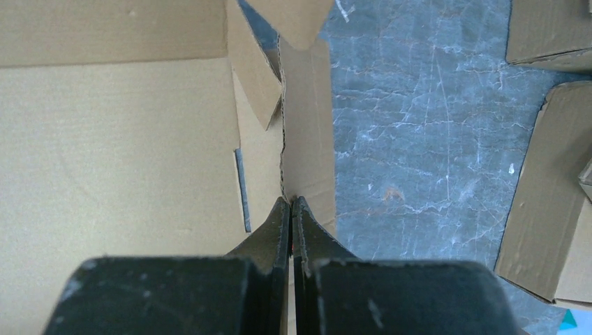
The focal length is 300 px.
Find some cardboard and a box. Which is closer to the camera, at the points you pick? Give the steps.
Cardboard: at (549, 42), depth ≈ 22.1 cm
Box: at (545, 252), depth ≈ 24.7 cm
Depths: 22.1 < 24.7
Closer to the camera: cardboard
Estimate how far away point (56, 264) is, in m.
0.184
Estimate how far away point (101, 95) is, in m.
0.178
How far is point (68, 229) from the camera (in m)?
0.183
